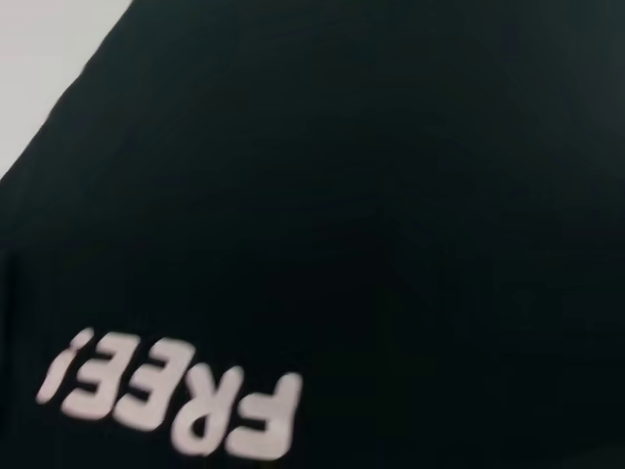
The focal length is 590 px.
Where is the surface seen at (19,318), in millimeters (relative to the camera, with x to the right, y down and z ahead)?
(-208, 57, 415)

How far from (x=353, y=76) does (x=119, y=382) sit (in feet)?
0.93

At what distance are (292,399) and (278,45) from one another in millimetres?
337

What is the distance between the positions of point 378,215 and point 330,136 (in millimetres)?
90

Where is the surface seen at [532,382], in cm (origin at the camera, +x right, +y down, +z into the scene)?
(10.2, 7.0, 28.4)

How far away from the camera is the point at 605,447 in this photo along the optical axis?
0.844ft

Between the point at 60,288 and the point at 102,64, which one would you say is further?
the point at 102,64

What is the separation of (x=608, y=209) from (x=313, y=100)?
0.769 ft

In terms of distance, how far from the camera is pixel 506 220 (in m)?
0.34

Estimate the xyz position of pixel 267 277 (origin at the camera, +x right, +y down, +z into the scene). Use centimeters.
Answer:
(-3.3, 2.7, 37.2)

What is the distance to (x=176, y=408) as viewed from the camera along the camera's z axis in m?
0.33

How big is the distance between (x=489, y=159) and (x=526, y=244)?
0.07 metres

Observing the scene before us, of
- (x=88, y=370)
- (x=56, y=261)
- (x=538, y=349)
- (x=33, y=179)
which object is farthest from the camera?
(x=33, y=179)

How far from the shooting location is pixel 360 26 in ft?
1.67

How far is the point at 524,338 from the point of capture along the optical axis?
0.978 ft

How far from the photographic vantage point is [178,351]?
0.36m

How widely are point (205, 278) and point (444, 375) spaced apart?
169mm

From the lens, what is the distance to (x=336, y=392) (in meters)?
0.31

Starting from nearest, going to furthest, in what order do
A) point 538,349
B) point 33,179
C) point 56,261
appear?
point 538,349
point 56,261
point 33,179

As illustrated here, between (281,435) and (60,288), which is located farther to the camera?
(60,288)

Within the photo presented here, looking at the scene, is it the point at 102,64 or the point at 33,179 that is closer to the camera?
the point at 33,179

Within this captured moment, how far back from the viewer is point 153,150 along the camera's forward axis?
0.49 m

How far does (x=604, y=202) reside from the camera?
33.2 cm
